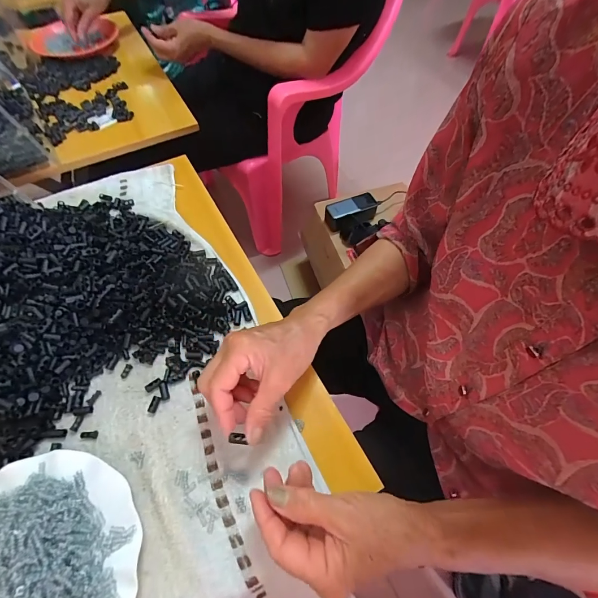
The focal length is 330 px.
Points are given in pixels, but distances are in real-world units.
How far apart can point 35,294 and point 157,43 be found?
22.92 inches

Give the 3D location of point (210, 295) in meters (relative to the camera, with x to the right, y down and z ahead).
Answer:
(-0.115, -0.005, 0.429)

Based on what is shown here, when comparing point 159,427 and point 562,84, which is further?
point 159,427

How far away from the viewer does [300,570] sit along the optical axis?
0.234 meters

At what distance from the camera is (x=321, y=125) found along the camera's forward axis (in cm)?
89.6

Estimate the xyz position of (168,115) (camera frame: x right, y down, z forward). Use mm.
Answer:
(-266, -375, 671)

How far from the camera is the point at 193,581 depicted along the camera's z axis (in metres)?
0.296

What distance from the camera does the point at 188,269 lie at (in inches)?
17.59

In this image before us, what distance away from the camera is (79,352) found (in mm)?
387

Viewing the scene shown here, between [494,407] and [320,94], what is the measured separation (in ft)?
2.331

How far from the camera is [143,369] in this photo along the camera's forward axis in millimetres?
395

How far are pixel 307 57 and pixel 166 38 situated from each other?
0.290 metres

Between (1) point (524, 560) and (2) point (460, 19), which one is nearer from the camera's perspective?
(1) point (524, 560)

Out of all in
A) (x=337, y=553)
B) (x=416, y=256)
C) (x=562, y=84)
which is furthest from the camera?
(x=416, y=256)

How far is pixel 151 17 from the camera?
133.6cm

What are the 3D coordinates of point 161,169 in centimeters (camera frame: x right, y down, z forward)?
(-23.4, -22.1, 56.0)

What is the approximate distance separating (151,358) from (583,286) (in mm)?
410

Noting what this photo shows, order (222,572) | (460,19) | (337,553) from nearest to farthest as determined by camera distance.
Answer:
(337,553)
(222,572)
(460,19)

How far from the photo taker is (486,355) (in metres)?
0.306

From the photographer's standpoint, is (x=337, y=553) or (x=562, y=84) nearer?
(x=562, y=84)

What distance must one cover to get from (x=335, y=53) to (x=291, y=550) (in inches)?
34.17

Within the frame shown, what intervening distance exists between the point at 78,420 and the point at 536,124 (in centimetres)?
49.6

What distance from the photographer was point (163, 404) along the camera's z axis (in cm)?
37.3
